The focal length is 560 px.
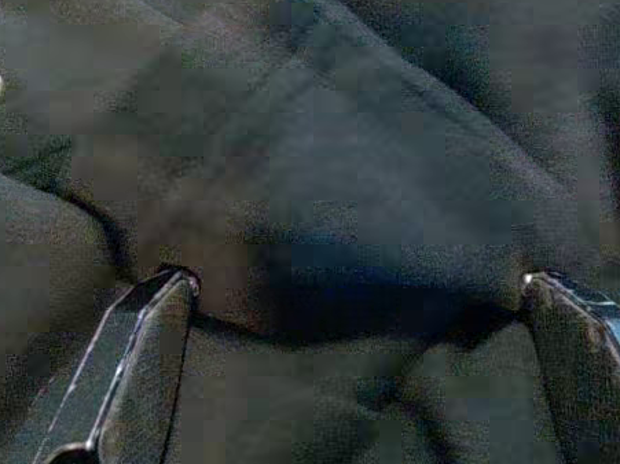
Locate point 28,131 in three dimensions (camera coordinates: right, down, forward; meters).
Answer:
(-0.059, -0.021, 0.116)

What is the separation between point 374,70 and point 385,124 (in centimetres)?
1.1

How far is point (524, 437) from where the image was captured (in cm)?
9.0

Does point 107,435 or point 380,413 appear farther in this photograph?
point 380,413

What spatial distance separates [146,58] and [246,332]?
61 millimetres

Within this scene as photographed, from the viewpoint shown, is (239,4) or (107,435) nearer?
(107,435)

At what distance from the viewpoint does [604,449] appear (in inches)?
3.02

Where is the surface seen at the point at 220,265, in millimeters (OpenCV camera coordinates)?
(-16, 6, 103)

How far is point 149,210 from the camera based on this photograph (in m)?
0.107

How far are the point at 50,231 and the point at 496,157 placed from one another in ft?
0.278

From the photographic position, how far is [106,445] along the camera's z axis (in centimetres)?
6.7

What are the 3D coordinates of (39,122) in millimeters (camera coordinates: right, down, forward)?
(-57, -23, 117)

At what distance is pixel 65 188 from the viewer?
112 millimetres

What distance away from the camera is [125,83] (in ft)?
0.370

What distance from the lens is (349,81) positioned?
0.106 m

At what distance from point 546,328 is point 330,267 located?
3.9 cm

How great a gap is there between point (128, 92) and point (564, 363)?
9.1cm

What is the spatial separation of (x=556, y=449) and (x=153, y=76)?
96mm

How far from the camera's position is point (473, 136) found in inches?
4.11

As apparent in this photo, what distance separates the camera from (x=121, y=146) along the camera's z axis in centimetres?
10.7
